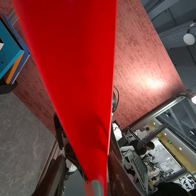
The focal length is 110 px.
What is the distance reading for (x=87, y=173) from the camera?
0.103 meters

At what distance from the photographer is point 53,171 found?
2.80 inches

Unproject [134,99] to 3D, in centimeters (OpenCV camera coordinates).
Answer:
(25.3, 1.0, 82.0)

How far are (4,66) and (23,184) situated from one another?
494 millimetres

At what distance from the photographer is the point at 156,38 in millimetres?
715

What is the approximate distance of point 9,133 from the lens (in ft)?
1.664

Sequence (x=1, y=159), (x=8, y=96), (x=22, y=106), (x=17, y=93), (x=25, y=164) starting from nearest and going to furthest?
(x=1, y=159)
(x=25, y=164)
(x=8, y=96)
(x=22, y=106)
(x=17, y=93)

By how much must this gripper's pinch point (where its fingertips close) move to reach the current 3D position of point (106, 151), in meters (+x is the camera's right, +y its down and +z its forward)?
(0.017, -0.007, 0.002)

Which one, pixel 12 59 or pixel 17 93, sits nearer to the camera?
pixel 12 59

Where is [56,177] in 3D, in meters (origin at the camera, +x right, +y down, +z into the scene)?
(-0.027, 0.048, 0.068)

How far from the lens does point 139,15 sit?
26.38 inches

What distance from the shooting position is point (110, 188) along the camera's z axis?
0.087 meters

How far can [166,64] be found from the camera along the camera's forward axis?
2.515ft

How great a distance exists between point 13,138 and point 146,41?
91.2 cm

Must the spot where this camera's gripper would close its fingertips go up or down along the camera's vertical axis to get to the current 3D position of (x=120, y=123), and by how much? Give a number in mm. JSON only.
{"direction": "down", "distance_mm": 136}

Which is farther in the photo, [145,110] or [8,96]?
[145,110]

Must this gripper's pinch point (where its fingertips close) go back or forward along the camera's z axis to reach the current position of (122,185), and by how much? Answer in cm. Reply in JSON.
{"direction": "back", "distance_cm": 3.1}

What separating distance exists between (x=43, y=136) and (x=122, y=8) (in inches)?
34.83

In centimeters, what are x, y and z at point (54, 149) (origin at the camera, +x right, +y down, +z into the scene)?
(-29.6, 32.5, 71.6)

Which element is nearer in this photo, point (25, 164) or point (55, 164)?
point (55, 164)

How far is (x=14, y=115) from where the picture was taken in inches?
23.17

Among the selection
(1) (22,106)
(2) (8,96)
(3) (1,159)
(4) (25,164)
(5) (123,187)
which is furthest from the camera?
(1) (22,106)

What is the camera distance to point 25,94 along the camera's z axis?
73.9cm

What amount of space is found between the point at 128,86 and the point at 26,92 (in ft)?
2.374

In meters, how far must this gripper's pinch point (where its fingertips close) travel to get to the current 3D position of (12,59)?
0.551

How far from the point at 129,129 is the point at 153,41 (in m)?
0.527

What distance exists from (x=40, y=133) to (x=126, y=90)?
2.113 ft
